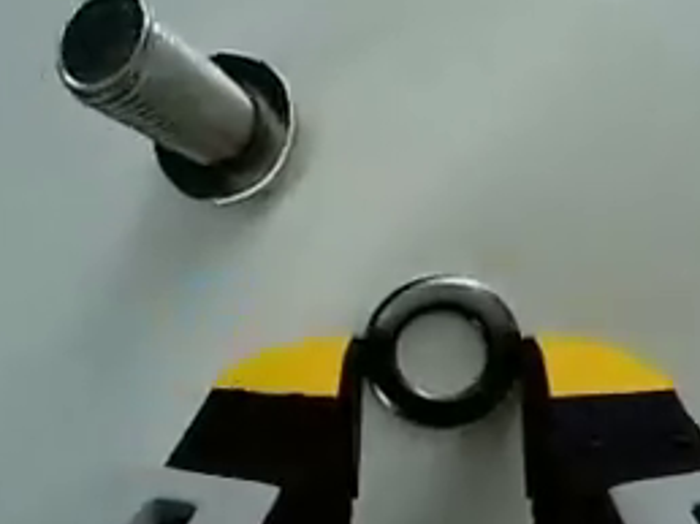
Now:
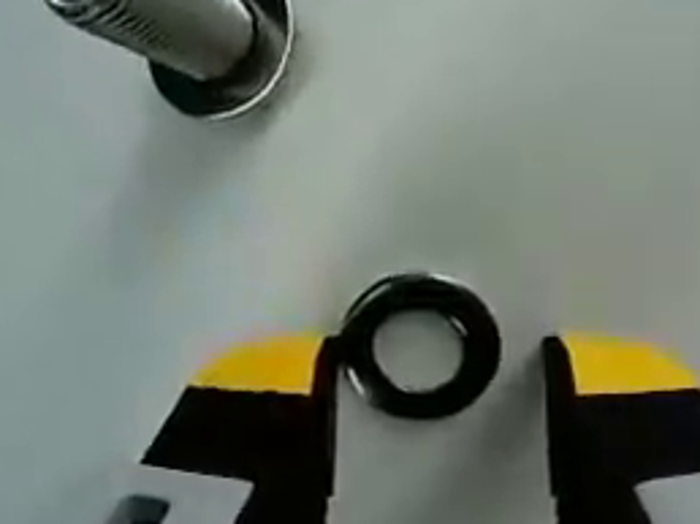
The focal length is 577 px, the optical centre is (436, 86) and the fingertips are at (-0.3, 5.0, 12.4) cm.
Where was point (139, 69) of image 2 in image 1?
[146, 149]
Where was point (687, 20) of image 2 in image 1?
[678, 112]
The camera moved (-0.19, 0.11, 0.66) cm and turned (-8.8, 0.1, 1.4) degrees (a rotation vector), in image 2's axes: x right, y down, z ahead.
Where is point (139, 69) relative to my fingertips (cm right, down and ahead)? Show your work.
Match in image 1: (146, 149)
Lens distortion: too large to triangulate
Depth by eye ≈ 13.5 cm
Right of the camera ≈ -7.7 cm
Down from the camera ≈ -0.4 cm
Offset = (right, down, depth) - fingertips = (-7.7, -0.4, 13.5) - (-0.3, 5.0, 12.4) = (-7.4, -5.4, 1.1) cm
Is that point where the fingertips would close? no
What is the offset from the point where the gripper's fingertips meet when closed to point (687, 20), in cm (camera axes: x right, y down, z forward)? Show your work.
Match in image 1: (678, 112)
Lens distortion: too large to triangulate
Depth by eye ≈ 13.5 cm
Right of the camera ≈ 6.3 cm
Down from the camera ≈ -1.7 cm
Offset = (right, down, depth) - fingertips = (6.3, -1.7, 13.5) - (-0.3, 5.0, 12.4) = (6.6, -6.7, 1.1) cm
Is that point where the fingertips would close? no
